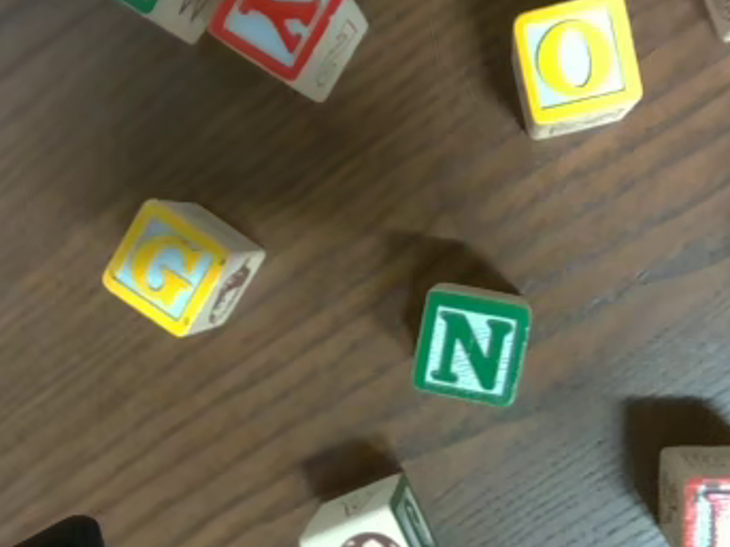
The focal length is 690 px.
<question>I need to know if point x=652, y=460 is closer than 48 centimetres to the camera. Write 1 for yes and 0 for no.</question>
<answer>1</answer>
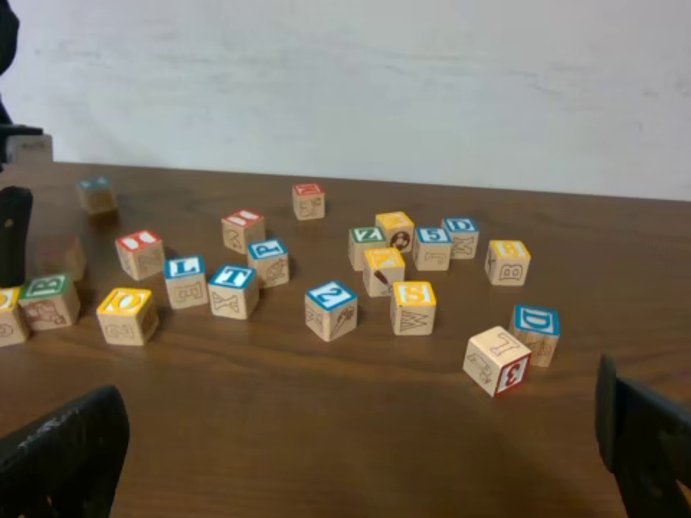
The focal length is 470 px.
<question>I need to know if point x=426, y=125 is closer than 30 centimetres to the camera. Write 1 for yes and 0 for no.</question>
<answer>0</answer>
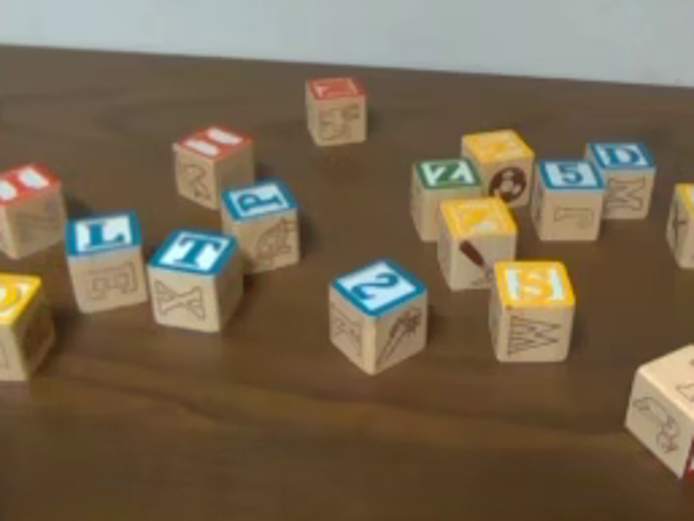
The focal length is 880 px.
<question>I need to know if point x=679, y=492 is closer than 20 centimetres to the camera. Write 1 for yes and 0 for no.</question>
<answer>0</answer>
